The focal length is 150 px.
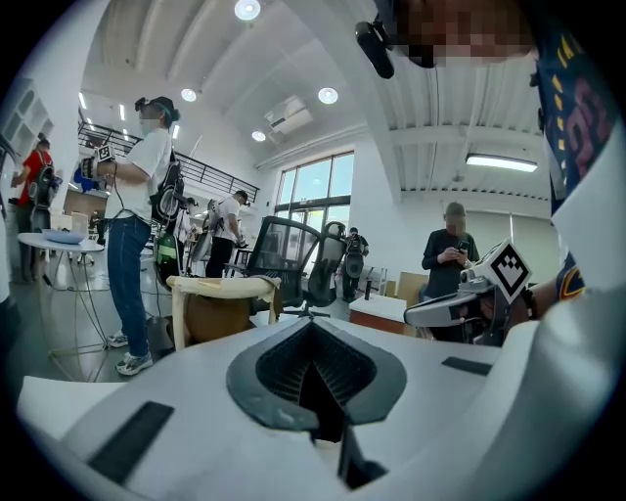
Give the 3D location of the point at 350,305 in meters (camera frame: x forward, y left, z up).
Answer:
(1.043, -0.302, -0.440)

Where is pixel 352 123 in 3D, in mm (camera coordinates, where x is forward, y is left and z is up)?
(3548, -1255, 3671)

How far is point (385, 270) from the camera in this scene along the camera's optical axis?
2995mm

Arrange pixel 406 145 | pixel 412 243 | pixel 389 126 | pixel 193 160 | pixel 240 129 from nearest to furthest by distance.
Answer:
pixel 389 126, pixel 406 145, pixel 412 243, pixel 193 160, pixel 240 129

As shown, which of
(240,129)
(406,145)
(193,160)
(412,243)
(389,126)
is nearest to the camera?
(389,126)

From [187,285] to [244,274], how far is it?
546 mm

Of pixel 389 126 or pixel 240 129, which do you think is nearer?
pixel 389 126

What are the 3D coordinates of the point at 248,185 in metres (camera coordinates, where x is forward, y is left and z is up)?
(5.684, 2.573, 2.598)

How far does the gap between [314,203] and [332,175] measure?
3.578 ft

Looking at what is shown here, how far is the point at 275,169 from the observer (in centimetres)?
575.4

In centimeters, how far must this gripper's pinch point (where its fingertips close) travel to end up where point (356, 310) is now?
104.4

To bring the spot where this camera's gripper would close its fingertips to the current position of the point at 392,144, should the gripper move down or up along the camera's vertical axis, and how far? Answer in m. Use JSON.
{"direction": "up", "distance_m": 1.503}

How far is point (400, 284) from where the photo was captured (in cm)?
297.4

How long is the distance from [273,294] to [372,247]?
11.031 ft

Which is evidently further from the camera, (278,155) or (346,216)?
(278,155)

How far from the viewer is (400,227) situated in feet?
10.290

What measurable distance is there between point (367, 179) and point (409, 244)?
6.613 ft

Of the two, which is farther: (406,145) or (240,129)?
(240,129)

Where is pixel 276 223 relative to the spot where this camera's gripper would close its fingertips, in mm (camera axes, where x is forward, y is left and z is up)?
(707, 200, 187)

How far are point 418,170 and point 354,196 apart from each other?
176.5 cm

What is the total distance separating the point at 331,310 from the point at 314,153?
16.182 feet

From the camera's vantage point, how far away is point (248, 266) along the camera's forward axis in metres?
0.842

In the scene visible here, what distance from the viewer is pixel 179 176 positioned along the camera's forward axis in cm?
61.4

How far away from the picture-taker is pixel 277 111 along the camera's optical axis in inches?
143.23

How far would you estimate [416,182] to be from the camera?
2700mm

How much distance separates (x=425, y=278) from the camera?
267.4 cm

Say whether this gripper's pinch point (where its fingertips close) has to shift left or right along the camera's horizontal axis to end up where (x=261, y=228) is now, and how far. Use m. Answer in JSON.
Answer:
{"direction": "left", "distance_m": 0.275}
